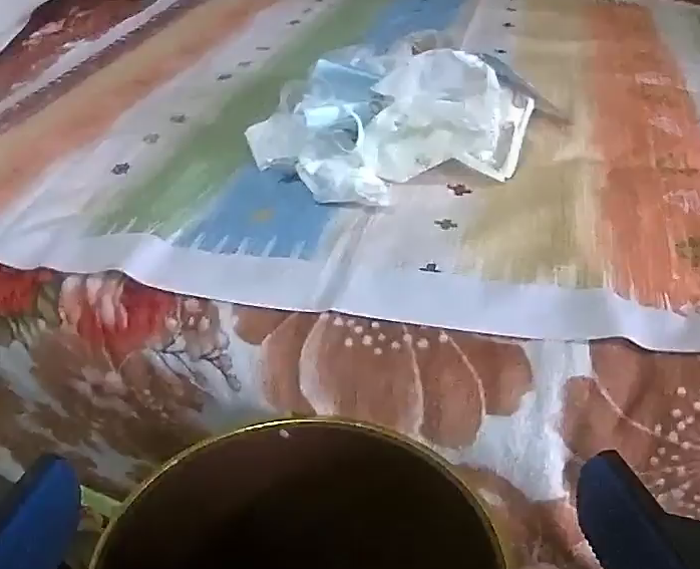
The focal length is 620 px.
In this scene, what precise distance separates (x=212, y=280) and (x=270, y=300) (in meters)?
0.05

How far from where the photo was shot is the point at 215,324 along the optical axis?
43.2cm

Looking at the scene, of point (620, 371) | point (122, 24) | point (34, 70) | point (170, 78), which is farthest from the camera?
point (122, 24)

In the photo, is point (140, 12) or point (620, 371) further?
point (140, 12)

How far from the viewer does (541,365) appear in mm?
365

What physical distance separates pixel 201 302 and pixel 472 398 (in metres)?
0.20

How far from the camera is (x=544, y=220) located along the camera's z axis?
44.5cm

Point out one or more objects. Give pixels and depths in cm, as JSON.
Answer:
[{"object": "floral blanket", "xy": [434, 376], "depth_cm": 38.6}, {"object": "striped cloth", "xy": [684, 214], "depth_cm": 44.7}]

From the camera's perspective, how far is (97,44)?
0.99 m

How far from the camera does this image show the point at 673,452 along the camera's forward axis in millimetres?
337

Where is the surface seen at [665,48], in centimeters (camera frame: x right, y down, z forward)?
(44.4, -32.9, 73.9)

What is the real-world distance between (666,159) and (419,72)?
9.96 inches

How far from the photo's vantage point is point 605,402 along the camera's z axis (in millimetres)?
352

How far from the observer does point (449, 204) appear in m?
0.47

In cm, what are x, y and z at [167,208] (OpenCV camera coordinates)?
(-15.6, -6.6, 51.4)

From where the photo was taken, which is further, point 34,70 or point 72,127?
point 34,70

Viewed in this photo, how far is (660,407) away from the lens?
0.34m

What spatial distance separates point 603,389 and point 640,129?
0.33 metres
